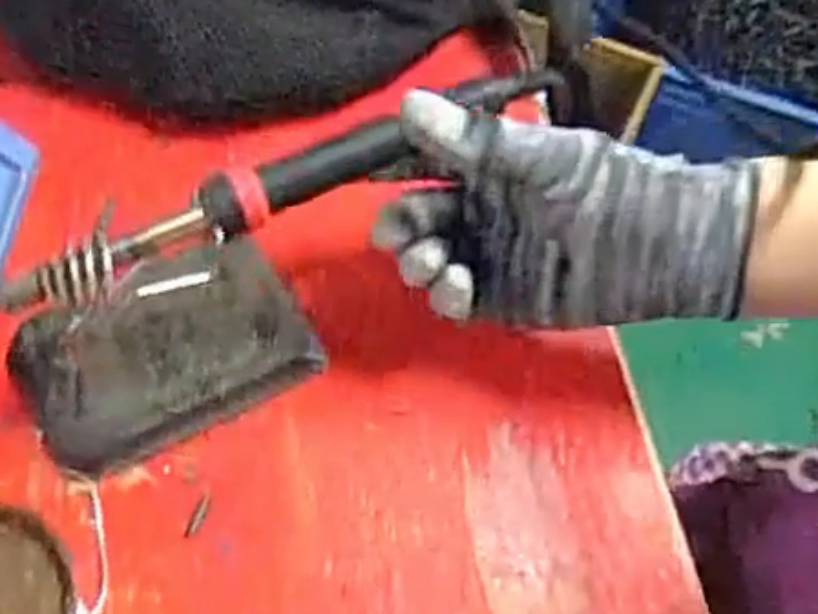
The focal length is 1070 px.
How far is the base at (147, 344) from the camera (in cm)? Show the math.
Endpoints: (30, 418), (292, 289)
Real span ~ 12.5 cm
Span in the image = sqrt((292 - 30)**2 + (418 - 289)**2) = 292 px
Distance = focal length * real span / span in the image = 1070 * 12.5 / 292 = 45.8 cm
